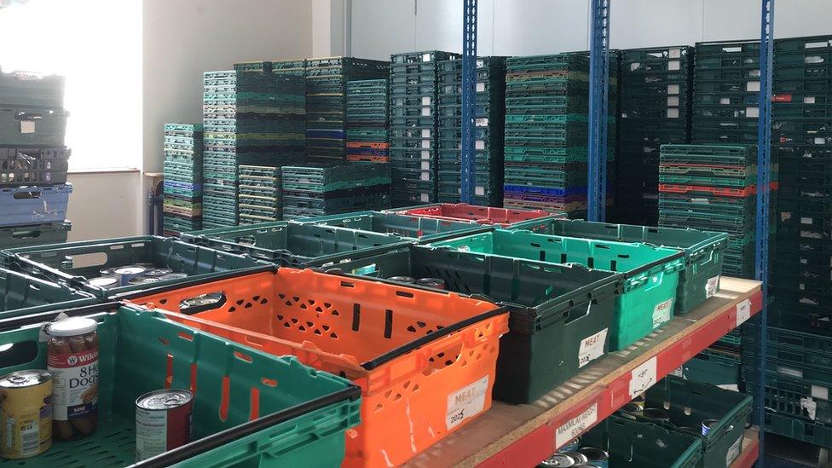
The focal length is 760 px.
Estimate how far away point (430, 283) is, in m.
2.671
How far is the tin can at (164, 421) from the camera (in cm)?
145.8
